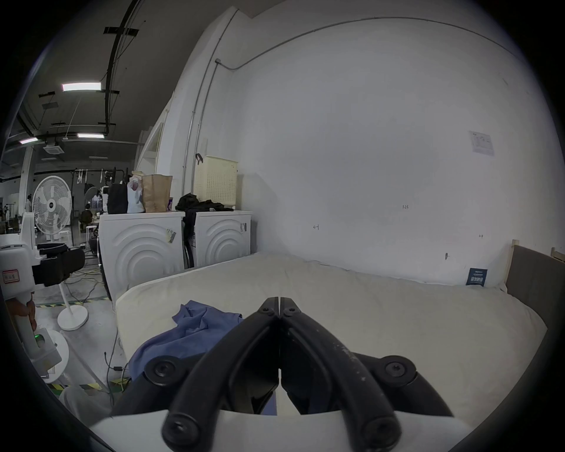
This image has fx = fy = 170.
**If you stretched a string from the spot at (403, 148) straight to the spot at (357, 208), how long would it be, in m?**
approx. 0.550 meters

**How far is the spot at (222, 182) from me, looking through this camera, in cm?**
approx. 149.1 centimeters

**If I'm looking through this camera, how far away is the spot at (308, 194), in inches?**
approx. 51.6 inches

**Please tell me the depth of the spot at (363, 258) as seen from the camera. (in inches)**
approx. 42.2 inches

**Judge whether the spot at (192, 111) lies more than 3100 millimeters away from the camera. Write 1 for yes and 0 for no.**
0

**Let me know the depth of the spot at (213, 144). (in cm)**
approx. 196.6 centimeters

